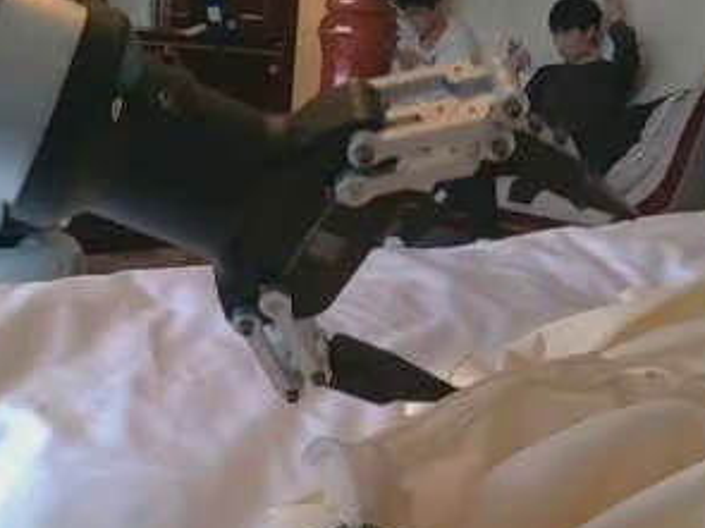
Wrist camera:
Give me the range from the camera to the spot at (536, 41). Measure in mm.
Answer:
4298
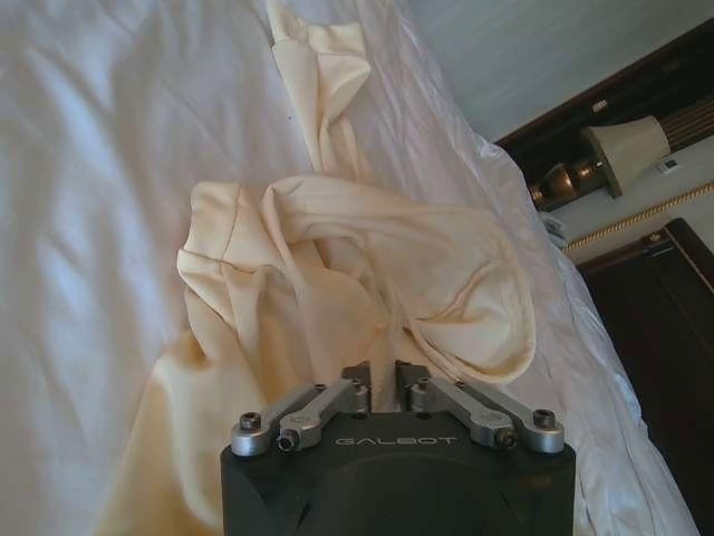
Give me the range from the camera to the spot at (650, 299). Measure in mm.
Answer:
1954
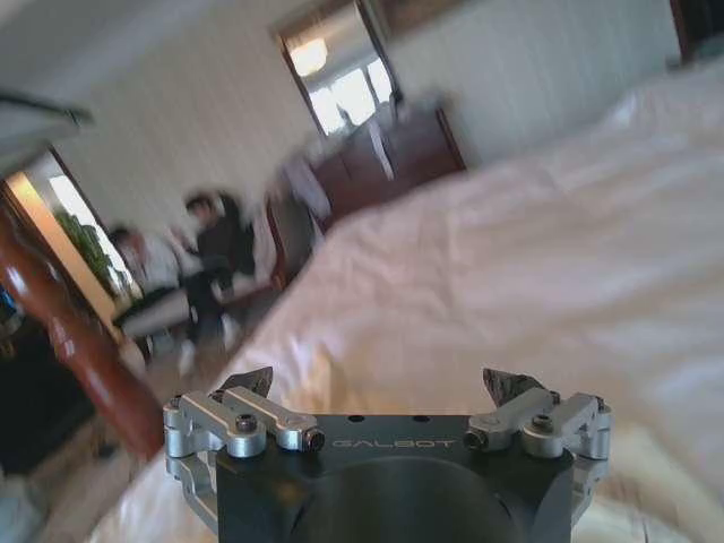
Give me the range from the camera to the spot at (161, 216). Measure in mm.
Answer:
4145
